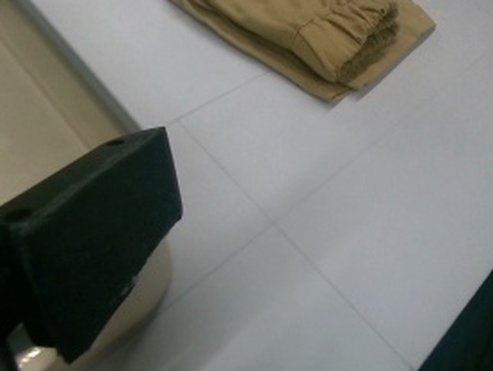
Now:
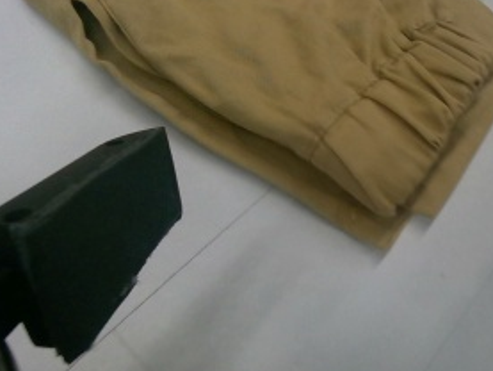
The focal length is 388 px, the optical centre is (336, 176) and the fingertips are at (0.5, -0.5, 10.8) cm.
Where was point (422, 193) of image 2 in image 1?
[355, 78]
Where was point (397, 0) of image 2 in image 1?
out of view
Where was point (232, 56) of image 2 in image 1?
out of view
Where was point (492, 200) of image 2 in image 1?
[400, 92]
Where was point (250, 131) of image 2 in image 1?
[259, 35]
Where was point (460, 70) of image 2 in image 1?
[374, 5]
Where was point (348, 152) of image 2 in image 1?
[311, 38]
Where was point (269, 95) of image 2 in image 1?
[271, 14]
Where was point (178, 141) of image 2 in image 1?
[220, 44]
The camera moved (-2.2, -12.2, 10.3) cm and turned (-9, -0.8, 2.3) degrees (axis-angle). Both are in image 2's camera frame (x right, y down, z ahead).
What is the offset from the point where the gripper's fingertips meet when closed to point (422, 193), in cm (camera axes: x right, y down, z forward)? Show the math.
Same point in image 1: (355, 78)
Lens distortion: small
With the camera's turn undone = (355, 78) rotated by (9, 0.8, -2.3) degrees = (356, 9)
Disparity in y = 9 - 193 = -184 px
Pixels from centre = 9 - 176 = -167 px
Depth = (focal length * move down - pixels from centre * move ahead) / disparity = (388 * (-12.2) - (-167) * 10.3) / (-184) = (-4733.6 - (-1720.1)) / (-184) = -3013.5 / (-184) = 16.4 cm
Right of the camera = (x - centre x) * depth / focal length = (422 - 336) * 16.4 / 388 = 3.6 cm
Down from the camera = (y - centre y) * depth / focal length = (193 - 176) * 16.4 / 388 = 0.7 cm
Offset = (right, down, depth) - fingertips = (3.6, 0.7, 16.4) - (0.5, -0.5, 10.8) = (3.1, 1.2, 5.6) cm
Between the fingers? no
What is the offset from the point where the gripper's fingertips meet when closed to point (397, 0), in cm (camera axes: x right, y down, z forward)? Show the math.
Same point in image 1: out of view, so can't triangulate
Depth by eye ~ 17.0 cm
Right of the camera = (x - centre x) * depth / focal length = (397 - 336) * 17.0 / 388 = 2.7 cm
Down from the camera = (y - centre y) * depth / focal length = (0 - 176) * 17.0 / 388 = -7.7 cm
Offset = (right, down, depth) - fingertips = (2.7, -7.7, 17.0) - (0.5, -0.5, 10.8) = (2.2, -7.2, 6.2) cm
Between the fingers? no
